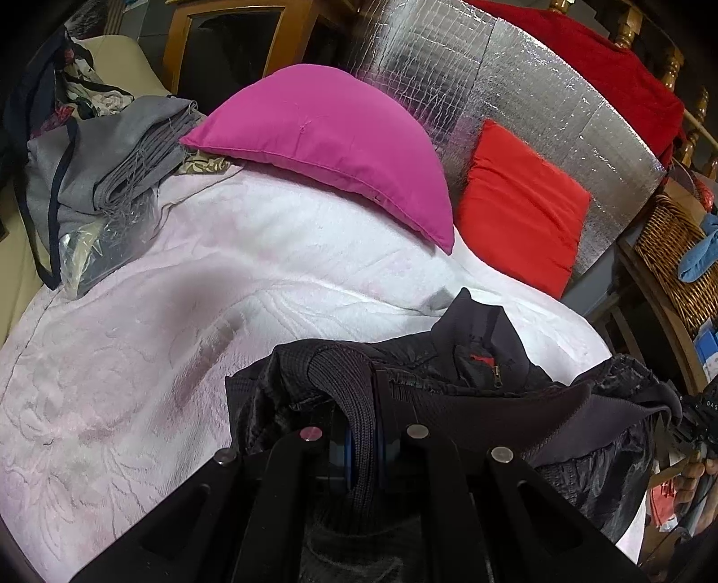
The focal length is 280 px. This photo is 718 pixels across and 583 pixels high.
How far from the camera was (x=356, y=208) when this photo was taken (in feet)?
1.177

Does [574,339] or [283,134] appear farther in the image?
[574,339]

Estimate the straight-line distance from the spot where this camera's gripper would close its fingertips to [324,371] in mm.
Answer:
23

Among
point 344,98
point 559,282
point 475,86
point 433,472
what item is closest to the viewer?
point 433,472

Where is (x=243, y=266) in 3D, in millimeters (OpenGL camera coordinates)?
(-154, 56, -347)

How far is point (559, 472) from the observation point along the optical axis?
0.496 ft

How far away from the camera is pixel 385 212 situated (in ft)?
1.204

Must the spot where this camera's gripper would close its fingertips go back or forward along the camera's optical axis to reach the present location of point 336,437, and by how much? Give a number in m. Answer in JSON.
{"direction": "back", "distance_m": 0.051}

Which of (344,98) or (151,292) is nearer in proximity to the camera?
(151,292)

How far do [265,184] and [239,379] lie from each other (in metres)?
0.267

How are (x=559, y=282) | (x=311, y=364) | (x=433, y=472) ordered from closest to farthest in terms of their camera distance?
(x=433, y=472)
(x=311, y=364)
(x=559, y=282)

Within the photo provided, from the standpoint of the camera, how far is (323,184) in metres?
0.356

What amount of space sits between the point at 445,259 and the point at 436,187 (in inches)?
4.28

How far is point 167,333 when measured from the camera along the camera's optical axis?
0.237 m

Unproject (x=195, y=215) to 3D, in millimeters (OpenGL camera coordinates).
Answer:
(-230, 132, -325)

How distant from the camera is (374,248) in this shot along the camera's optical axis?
14.29 inches

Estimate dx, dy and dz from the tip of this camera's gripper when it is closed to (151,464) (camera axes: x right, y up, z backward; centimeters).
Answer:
(-16.9, -9.3, -2.0)

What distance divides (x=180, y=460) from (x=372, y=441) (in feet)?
0.618

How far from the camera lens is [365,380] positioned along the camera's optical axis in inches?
4.24

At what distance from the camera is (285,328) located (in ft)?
0.973

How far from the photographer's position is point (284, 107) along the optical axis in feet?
0.879

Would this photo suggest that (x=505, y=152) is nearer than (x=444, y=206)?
No

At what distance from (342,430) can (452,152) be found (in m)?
0.785

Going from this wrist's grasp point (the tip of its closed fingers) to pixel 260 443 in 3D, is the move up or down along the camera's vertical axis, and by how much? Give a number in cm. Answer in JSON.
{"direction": "down", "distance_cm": 3.4}

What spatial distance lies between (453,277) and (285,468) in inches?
15.14

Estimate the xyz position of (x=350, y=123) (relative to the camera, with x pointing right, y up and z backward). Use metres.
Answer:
(-0.009, 0.237, -0.297)

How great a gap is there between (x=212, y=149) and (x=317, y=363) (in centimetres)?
32.6
